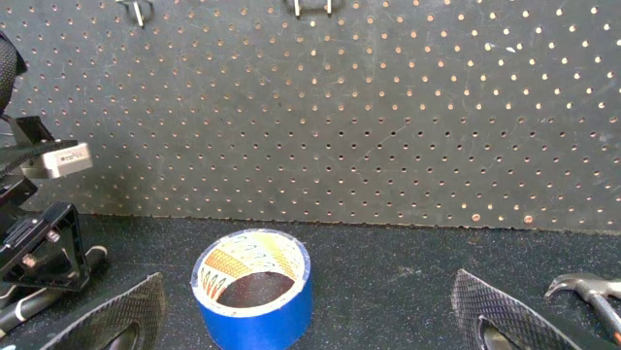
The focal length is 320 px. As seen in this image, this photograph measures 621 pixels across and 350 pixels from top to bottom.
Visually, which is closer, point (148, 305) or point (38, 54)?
point (148, 305)

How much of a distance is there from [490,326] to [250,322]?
0.172 meters

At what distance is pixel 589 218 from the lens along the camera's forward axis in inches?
12.57

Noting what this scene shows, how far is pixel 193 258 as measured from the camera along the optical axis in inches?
13.01

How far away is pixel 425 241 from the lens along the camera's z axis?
1.087 ft

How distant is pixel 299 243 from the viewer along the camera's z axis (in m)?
0.264

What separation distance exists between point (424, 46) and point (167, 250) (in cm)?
32.7

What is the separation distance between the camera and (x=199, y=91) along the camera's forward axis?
1.078 ft

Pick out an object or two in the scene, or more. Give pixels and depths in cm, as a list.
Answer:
- tape roll (254,286): 29.3 cm

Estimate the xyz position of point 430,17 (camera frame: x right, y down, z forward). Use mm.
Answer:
(104, -138, 271)

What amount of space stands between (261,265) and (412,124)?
0.199 metres

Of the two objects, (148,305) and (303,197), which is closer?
(148,305)

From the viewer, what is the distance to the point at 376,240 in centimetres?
33.7

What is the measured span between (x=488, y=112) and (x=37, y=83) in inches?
18.64

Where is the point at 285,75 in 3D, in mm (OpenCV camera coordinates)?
(-22, -100, 309)

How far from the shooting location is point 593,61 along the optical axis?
266 millimetres

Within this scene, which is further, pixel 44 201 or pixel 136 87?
pixel 44 201

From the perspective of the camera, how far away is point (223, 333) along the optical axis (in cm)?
22.7
